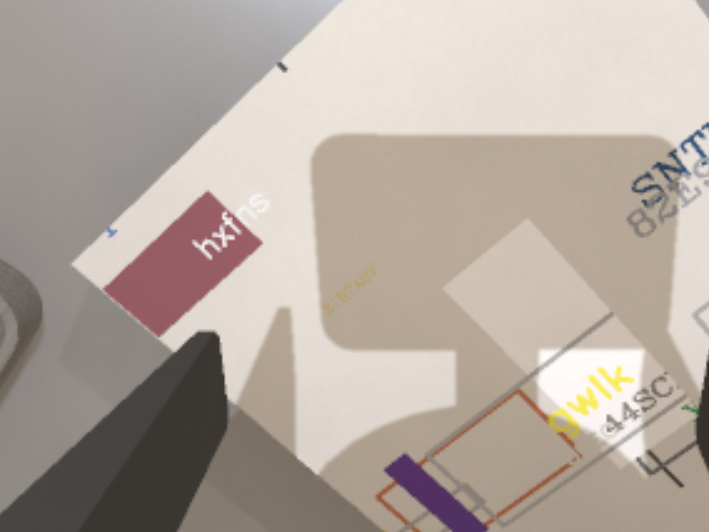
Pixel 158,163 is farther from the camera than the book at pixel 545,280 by 23 millimeters.
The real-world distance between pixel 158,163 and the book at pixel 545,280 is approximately 92 millimeters.
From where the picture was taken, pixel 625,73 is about 134 millimeters away.
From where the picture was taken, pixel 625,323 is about 154 millimeters away.
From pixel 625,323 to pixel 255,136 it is 87 millimeters.
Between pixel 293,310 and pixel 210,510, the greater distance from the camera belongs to pixel 210,510.
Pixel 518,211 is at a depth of 147 millimeters.
